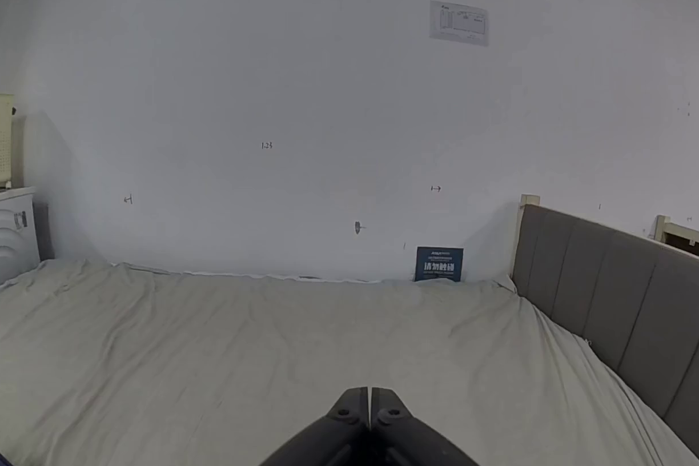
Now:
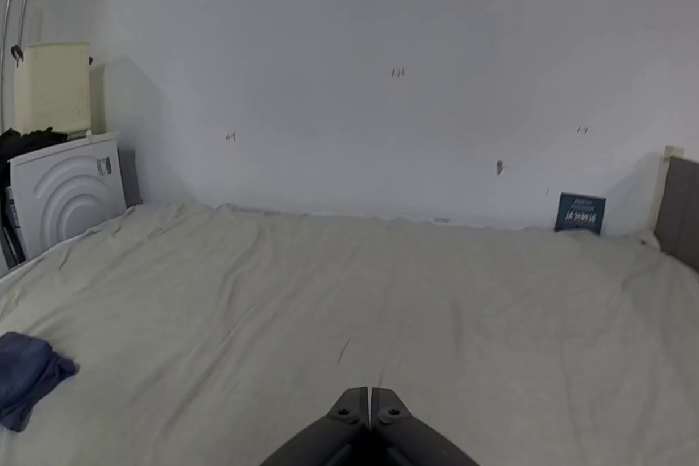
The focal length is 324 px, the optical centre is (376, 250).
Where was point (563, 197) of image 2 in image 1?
[420, 250]
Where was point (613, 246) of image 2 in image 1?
[460, 292]
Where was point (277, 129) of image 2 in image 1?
[166, 194]
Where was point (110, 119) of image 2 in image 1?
[27, 173]
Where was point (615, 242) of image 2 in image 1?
[466, 288]
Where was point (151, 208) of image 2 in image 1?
[60, 263]
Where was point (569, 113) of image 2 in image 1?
[421, 174]
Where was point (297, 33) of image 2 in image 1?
[185, 106]
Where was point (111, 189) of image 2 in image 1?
[26, 242]
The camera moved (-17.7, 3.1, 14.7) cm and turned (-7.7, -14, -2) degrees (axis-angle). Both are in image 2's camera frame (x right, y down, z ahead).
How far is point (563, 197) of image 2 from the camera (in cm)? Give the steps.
In image 1: (420, 250)
Lens distortion: too large to triangulate
Depth by eye ≈ 95.5 cm
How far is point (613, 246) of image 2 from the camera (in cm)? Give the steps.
In image 1: (460, 292)
Lens distortion: too large to triangulate
Depth by eye ≈ 79.7 cm
